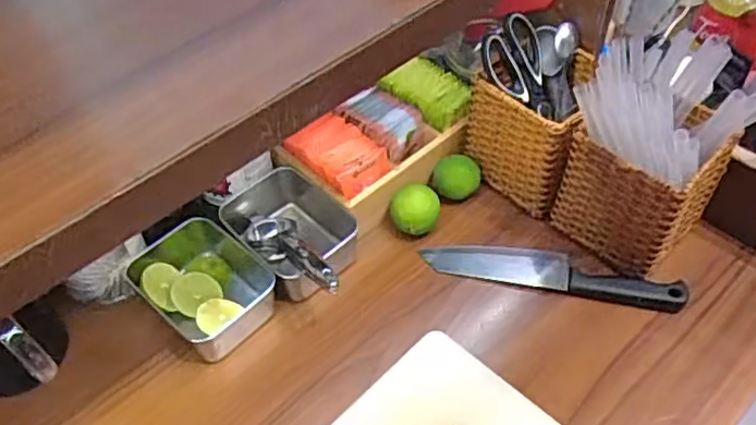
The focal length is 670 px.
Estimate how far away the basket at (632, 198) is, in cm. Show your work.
Opposite edges: (551, 223), (739, 135)
True size across the view ≈ 21.7 cm
Size in pixels = √((739 − 551)² + (223 − 135)²) = 208 px
Depth = focal length × true size ÷ size in pixels = 670 × 21.7 ÷ 208 = 69.9 cm
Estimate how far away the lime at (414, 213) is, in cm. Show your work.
Opposite edges: (414, 183), (414, 236)
True size across the view ≈ 5.9 cm
Size in pixels = 236 − 183 = 53 px
Depth = focal length × true size ÷ size in pixels = 670 × 5.9 ÷ 53 = 74.6 cm
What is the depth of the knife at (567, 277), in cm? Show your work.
Opposite edges: (422, 249), (688, 296)
True size across the view ≈ 28.7 cm
Size in pixels = √((688 − 422)² + (296 − 249)²) = 270 px
Depth = focal length × true size ÷ size in pixels = 670 × 28.7 ÷ 270 = 71.2 cm
